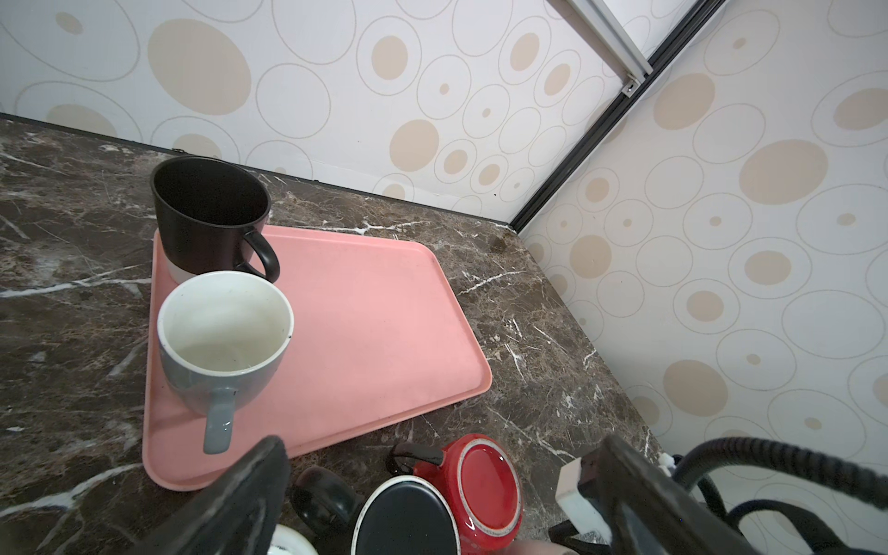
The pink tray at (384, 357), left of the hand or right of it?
left
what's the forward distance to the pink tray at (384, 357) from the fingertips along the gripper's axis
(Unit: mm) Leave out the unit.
244
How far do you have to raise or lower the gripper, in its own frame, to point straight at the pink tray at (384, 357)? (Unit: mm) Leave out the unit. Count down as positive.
173
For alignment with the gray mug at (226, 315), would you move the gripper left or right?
left
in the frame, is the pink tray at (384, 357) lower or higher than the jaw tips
higher
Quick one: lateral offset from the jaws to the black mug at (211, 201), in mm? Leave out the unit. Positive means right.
-234
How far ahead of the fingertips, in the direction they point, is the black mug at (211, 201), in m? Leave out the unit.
0.254
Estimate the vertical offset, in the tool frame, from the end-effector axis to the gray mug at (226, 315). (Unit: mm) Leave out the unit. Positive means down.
57
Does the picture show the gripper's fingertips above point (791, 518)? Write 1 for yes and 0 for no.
1
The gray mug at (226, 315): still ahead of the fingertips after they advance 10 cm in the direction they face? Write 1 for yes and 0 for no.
1
